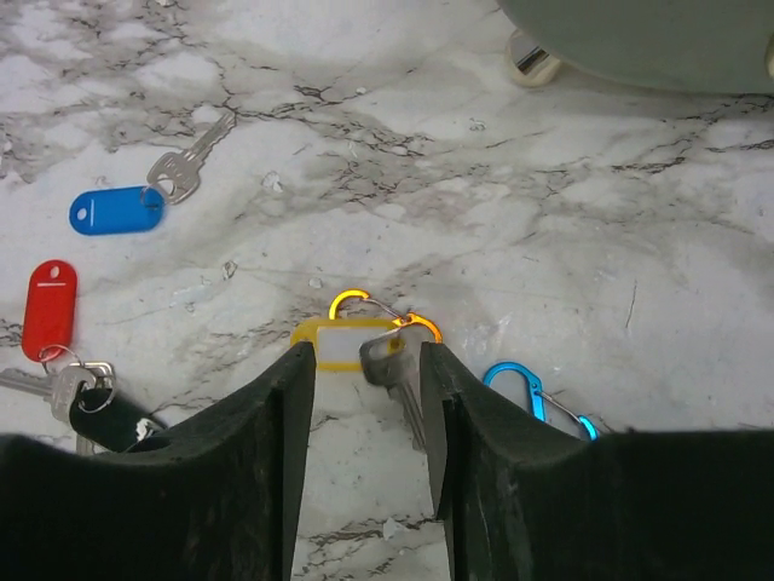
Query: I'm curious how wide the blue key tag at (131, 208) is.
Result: ~2.1 centimetres
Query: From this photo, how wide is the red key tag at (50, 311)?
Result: ~2.4 centimetres
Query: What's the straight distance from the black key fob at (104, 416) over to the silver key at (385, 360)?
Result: ~12.8 centimetres
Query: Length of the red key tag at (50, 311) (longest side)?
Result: ~4.6 centimetres
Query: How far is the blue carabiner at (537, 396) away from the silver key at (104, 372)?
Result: ~19.3 centimetres
